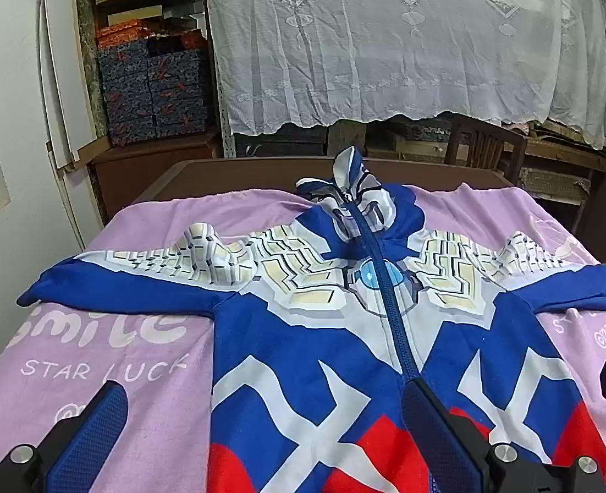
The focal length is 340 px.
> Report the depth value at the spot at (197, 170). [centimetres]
About 74.9 cm
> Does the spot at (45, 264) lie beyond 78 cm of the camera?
Yes
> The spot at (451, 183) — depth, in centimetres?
About 69.6 cm
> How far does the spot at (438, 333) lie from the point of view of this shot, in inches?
About 12.1 in
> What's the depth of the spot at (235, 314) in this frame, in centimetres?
About 30.9 cm
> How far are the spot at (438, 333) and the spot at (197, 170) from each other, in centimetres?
About 63.6 cm
